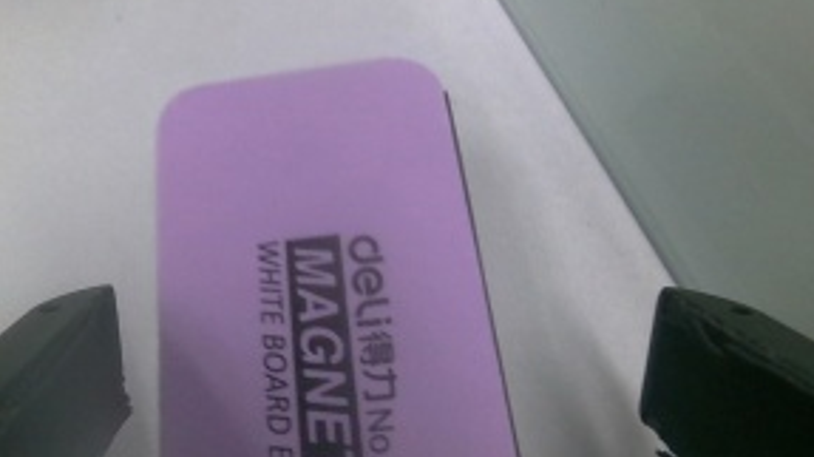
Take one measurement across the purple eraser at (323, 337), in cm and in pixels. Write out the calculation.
Real span: about 4.9 cm
Edge pixels: (163, 337), (492, 337)
Span in pixels = 492 - 163 = 329 px
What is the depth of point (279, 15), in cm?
14.9
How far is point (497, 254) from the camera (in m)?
0.12
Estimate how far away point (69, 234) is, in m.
0.13
